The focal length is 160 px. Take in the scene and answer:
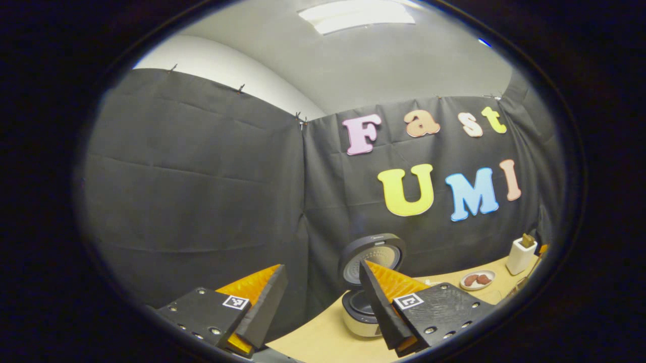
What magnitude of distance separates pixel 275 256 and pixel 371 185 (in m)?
0.769

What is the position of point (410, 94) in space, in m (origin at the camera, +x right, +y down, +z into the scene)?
(1.703, -1.961, 2.353)

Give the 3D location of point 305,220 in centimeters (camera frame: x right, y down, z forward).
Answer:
(-12.7, 30.5, 113.5)

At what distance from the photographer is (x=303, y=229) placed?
1.093 m

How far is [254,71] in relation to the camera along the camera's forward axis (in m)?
1.600

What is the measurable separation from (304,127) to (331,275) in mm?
1428

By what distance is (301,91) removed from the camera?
104.38 inches

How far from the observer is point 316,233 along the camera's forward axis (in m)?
1.057

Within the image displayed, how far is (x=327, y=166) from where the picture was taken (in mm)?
1173

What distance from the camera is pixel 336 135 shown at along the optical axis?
1.226m

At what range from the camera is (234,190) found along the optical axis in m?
0.759

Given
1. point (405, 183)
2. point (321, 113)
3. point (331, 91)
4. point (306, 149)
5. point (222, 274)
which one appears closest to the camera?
point (222, 274)

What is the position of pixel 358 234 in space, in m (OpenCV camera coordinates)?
(0.216, 0.364, 0.935)

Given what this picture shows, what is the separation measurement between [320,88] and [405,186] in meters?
2.748

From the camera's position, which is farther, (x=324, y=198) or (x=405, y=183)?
(x=324, y=198)

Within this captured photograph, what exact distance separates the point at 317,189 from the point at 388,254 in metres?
0.774

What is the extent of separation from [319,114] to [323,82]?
0.899 metres

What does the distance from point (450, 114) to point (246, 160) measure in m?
1.474

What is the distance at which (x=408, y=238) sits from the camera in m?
0.800

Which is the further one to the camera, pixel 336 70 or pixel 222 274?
pixel 336 70

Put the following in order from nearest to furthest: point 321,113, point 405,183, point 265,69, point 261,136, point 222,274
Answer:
point 222,274, point 405,183, point 261,136, point 265,69, point 321,113

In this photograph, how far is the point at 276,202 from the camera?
3.196 ft
